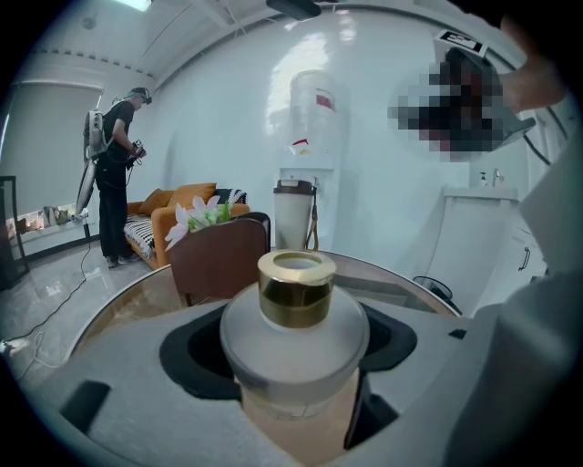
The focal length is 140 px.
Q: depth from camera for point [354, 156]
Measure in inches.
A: 30.1
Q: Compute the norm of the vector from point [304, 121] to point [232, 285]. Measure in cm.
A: 74.7
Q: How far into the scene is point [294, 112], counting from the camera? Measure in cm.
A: 57.3
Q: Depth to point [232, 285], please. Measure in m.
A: 0.193
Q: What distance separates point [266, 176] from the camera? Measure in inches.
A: 38.4
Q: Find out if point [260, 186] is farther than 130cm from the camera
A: No.
